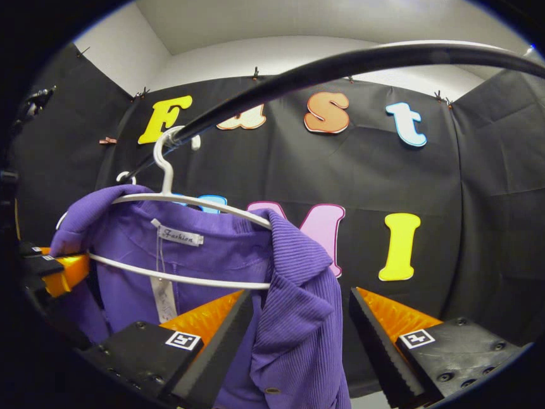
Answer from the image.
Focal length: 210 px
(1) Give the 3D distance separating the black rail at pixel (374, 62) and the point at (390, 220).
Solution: The segment joining the black rail at pixel (374, 62) and the point at (390, 220) has a length of 27.1 inches.
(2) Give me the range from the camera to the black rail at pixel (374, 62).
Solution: The black rail at pixel (374, 62) is at a depth of 2.7 inches.
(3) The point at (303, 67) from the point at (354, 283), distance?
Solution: The Euclidean distance from the point at (303, 67) to the point at (354, 283) measures 28.1 inches.
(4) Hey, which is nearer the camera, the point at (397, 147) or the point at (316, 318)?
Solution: The point at (397, 147) and the point at (316, 318) differ in depth, and the closer of them is the point at (316, 318).
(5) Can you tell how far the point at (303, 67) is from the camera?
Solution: The camera is separated from the point at (303, 67) by 3.6 inches.
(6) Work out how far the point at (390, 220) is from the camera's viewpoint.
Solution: The point at (390, 220) has a depth from the camera of 24.8 inches.
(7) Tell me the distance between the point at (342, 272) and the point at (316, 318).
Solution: Measured in 3D, the distance from the point at (342, 272) to the point at (316, 318) is 20.2 inches.
